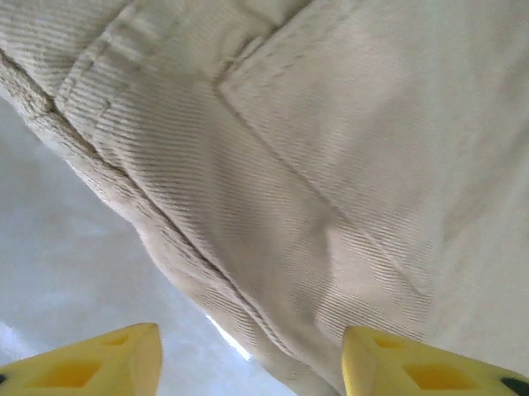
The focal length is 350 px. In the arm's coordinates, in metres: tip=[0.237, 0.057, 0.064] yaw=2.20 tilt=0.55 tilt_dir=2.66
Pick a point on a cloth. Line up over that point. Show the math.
Cloth: at (318, 163)
Spot straight below the gripper: (191, 279)
Gap right in the image ≈ 0.057 m
Gap up in the image ≈ 0.044 m
Image right, in the arm's axes = (cos(yaw), sin(yaw)) = (cos(2.20), sin(2.20)) = (-0.589, 0.808)
Image up, in the arm's axes = (-sin(yaw), cos(yaw)) = (-0.808, -0.589)
Move = gap right × image right + gap up × image up = 0.057 × (-0.589, 0.808) + 0.044 × (-0.808, -0.589) = (-0.069, 0.020) m
Goal = tip + move = (0.237, 0.057) + (-0.069, 0.020) = (0.168, 0.077) m
Length of the move = √((-0.069)² + 0.020²) = 0.072 m
Lined up before the move (within 0.02 m)? 0.072 ≥ 0.02, so no
